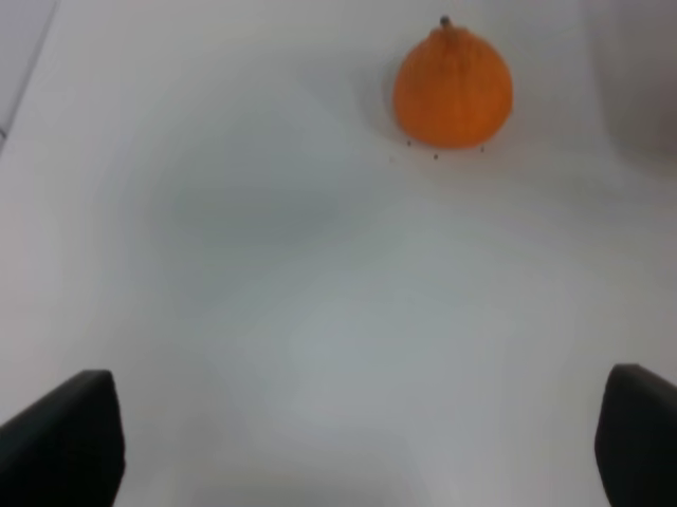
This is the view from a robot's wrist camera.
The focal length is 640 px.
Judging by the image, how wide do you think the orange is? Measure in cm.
About 8.0 centimeters, judging by the image.

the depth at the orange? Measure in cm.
Its depth is about 41.4 centimeters.

